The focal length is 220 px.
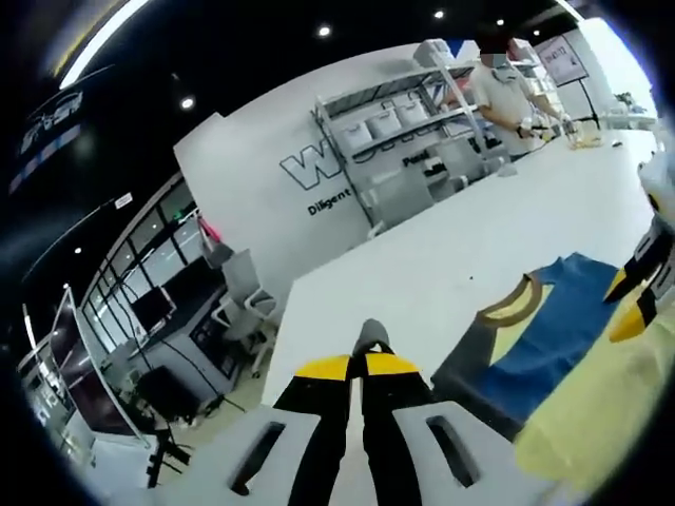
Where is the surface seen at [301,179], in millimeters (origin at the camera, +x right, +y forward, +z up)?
(-482, 2469, 847)

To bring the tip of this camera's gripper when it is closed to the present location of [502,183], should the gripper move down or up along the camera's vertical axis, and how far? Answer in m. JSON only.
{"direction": "up", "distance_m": 0.346}

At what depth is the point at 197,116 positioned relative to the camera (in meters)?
2.129

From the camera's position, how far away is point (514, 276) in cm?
32.2

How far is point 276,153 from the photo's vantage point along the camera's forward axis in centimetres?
235.3

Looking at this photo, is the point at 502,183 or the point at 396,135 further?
the point at 396,135

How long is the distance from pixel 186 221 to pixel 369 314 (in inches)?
134.17

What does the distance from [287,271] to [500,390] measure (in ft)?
8.370

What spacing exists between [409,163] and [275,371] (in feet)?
8.947

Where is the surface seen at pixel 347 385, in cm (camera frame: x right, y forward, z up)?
(0.2, 7.6, -5.2)

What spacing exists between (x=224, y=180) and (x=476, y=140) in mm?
2937

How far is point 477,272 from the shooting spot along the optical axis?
0.399 meters

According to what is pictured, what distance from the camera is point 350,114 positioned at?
2347mm

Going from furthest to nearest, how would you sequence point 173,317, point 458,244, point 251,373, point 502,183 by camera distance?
point 173,317 > point 251,373 > point 502,183 > point 458,244

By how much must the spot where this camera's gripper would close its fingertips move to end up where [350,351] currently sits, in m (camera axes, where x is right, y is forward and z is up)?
(0.017, 0.271, -0.136)

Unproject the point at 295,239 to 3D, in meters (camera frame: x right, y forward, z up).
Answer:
(-0.545, 2.563, 0.152)

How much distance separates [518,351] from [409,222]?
2.519 feet

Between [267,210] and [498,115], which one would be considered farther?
[267,210]

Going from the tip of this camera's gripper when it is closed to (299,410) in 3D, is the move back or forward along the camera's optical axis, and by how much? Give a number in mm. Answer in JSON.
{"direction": "back", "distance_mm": 65}

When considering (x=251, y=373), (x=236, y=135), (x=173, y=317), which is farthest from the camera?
(x=236, y=135)

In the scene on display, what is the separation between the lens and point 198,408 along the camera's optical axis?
1.415m

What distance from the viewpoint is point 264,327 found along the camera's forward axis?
1997 mm

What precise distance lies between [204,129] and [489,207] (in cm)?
296.9

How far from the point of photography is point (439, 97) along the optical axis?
93.34 inches

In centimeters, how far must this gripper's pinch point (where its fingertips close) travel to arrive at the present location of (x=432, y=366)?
22.6

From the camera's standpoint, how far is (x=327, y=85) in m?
2.219
